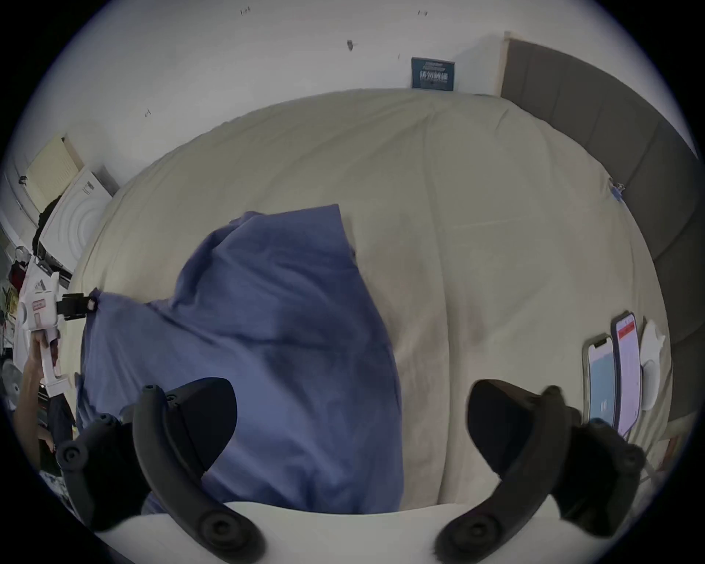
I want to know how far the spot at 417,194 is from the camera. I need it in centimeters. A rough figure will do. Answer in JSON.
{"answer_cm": 21}
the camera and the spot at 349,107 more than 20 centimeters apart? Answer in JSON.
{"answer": true}
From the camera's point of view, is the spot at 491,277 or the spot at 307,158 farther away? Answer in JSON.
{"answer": "spot at 307,158"}
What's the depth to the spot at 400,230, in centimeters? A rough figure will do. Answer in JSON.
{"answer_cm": 19}
